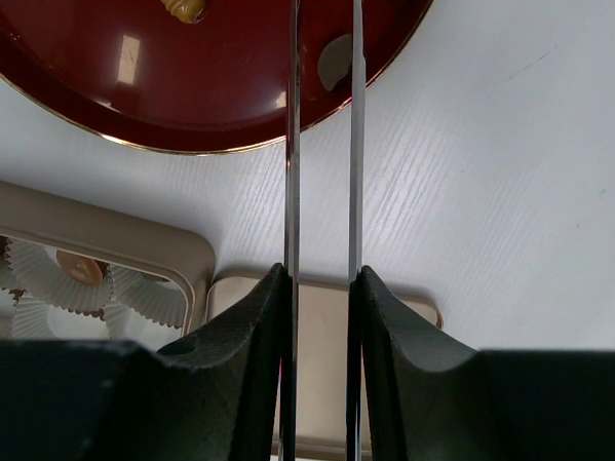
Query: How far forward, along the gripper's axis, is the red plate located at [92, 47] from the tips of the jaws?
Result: About 15.2 cm
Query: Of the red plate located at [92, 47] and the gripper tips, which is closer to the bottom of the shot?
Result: The gripper tips
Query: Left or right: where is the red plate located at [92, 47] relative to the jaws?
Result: Left
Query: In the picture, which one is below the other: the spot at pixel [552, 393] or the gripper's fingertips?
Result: The spot at pixel [552, 393]
